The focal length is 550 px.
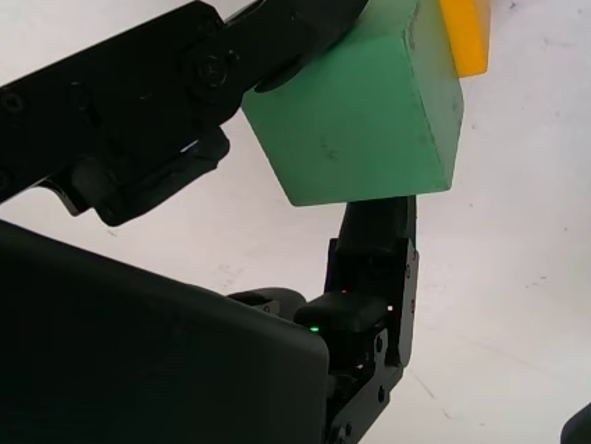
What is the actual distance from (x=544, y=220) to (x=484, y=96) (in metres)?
0.106

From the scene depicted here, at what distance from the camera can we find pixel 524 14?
0.255m

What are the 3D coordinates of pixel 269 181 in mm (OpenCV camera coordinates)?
(-19, -29, 387)

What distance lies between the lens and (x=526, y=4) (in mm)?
251

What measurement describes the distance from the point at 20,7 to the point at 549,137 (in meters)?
0.321

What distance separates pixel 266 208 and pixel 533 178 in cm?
18.4

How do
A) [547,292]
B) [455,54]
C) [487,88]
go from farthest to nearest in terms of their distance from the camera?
[547,292], [487,88], [455,54]

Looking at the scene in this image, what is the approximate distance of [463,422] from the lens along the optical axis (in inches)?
24.07

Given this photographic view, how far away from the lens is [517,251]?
1.261ft

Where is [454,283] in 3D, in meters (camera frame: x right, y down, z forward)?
(0.123, 0.047, 0.428)

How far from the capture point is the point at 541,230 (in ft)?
1.191

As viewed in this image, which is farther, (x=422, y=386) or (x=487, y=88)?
(x=422, y=386)

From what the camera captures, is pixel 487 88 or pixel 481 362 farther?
pixel 481 362

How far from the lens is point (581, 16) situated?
24.7 cm

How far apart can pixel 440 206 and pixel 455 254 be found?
51 mm

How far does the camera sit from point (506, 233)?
0.374 meters

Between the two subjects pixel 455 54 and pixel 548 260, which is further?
pixel 548 260

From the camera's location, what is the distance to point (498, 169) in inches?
13.14

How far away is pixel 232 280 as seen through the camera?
0.498 metres

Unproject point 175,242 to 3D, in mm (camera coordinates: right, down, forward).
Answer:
(-105, 18, 477)

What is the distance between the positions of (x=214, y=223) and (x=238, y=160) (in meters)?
0.081

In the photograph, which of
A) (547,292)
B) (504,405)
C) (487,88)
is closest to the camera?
(487,88)

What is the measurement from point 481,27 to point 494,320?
33.7cm
